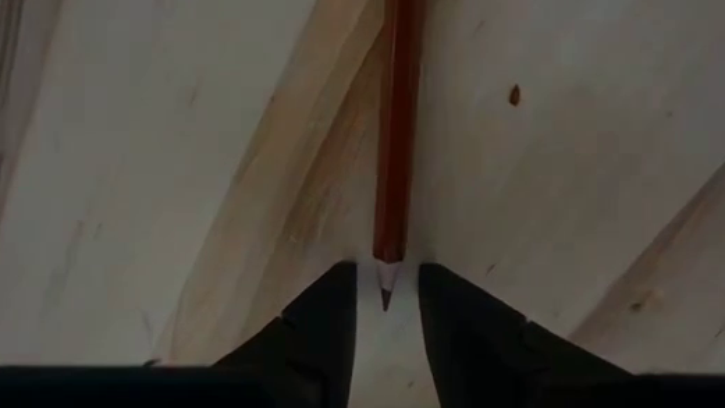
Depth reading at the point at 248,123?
Roughly 9.1 cm
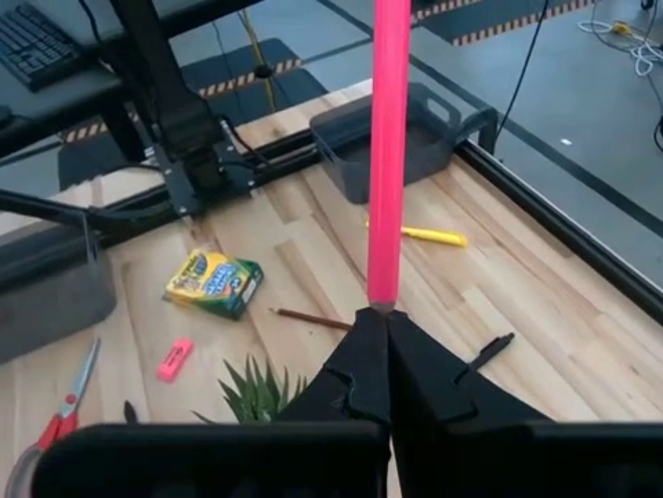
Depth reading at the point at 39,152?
Roughly 253.6 cm
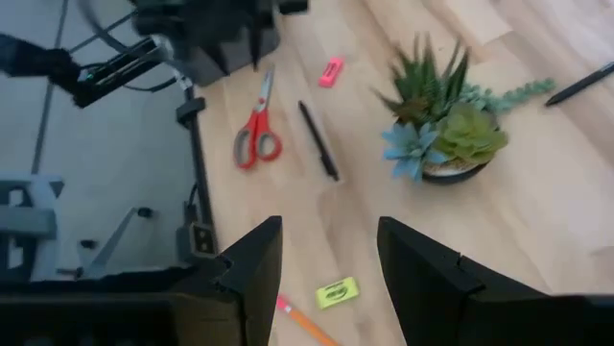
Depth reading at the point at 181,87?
Roughly 57.8 cm
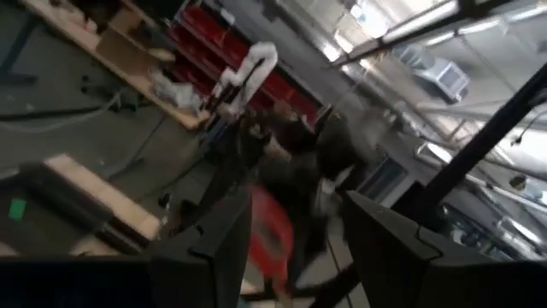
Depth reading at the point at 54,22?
Roughly 182.9 cm
